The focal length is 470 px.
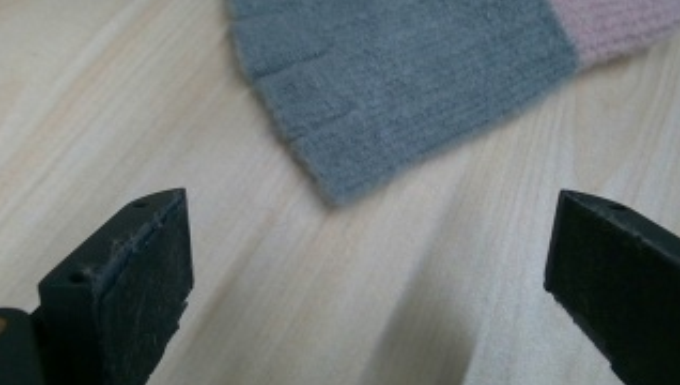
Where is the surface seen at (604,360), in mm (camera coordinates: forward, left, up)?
(121, -68, -43)

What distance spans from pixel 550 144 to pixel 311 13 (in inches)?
3.47

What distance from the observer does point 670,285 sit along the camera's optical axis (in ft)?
0.224

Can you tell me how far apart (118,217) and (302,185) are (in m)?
0.063

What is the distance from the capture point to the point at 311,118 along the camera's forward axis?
13.4 cm

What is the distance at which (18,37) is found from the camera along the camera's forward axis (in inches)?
5.57

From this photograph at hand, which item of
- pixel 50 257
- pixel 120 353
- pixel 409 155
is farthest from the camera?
pixel 409 155

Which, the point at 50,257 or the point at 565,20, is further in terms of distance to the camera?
the point at 565,20

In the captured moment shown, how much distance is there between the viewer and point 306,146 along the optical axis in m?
0.131

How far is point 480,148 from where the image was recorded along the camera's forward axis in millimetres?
146

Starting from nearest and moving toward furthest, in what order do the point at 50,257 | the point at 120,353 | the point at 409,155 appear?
1. the point at 120,353
2. the point at 50,257
3. the point at 409,155

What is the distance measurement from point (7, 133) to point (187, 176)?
5.2 cm

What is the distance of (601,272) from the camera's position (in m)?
0.082

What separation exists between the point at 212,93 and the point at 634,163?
13.6cm

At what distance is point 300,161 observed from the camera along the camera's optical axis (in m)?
0.135

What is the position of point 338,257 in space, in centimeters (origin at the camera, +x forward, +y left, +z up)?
(12.4, 0.0, -1.7)

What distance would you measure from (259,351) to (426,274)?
48mm

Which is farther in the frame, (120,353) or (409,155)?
(409,155)

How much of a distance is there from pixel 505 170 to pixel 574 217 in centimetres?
5.6

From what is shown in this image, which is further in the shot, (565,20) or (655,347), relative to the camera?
(565,20)

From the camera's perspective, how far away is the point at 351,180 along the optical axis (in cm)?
12.9

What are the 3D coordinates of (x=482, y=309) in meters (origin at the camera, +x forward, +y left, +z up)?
(0.123, -0.037, -0.031)

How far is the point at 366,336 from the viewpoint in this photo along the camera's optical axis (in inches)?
4.59
